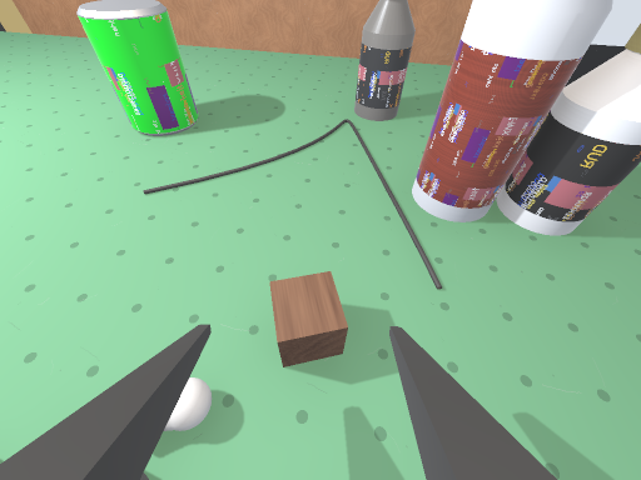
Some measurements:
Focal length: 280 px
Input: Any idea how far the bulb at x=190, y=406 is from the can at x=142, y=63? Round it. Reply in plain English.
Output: Just about 30cm.
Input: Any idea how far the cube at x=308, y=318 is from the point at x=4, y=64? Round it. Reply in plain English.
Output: Just about 70cm.
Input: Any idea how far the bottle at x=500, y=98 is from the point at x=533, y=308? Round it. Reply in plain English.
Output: Just about 13cm.
